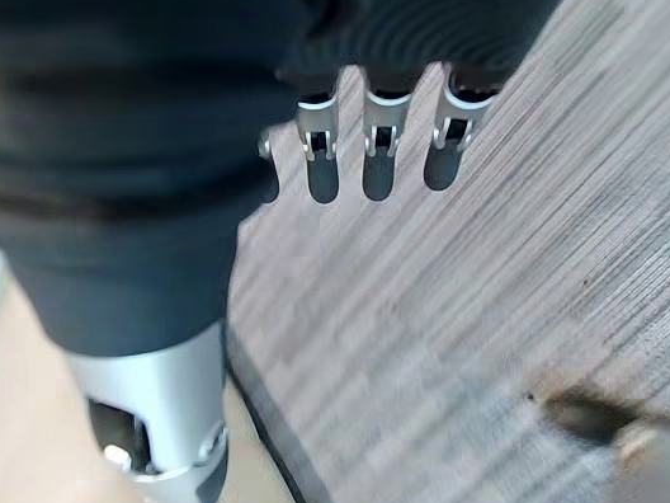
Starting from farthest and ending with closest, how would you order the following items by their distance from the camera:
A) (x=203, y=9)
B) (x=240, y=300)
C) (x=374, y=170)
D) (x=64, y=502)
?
1. (x=240, y=300)
2. (x=64, y=502)
3. (x=374, y=170)
4. (x=203, y=9)

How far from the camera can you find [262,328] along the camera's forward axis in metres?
0.886

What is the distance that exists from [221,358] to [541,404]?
63.2cm

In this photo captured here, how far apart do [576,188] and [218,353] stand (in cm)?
65.2

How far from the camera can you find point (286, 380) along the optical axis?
82.7 centimetres

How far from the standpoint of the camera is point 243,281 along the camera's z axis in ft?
3.087

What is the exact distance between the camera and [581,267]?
58.5 cm

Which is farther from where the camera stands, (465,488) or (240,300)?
(240,300)

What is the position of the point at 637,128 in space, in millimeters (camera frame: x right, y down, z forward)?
(402, -162, 578)

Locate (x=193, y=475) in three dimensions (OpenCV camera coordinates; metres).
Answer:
(-0.029, 0.046, 0.077)

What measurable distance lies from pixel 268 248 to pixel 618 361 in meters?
0.659

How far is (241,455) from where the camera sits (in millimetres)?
690

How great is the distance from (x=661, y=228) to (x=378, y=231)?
0.400 meters

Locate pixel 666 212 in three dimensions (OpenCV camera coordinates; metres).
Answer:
(0.420, -0.048, 0.546)

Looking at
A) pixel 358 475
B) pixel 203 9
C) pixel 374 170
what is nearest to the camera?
pixel 203 9

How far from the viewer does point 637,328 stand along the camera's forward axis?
54.1 centimetres

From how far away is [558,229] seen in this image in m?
0.607

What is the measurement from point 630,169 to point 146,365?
676 mm

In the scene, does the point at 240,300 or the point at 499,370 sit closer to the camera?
the point at 499,370

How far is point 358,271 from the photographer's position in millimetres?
778

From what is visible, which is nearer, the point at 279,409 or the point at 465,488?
the point at 465,488

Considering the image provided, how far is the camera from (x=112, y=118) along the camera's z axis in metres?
0.042
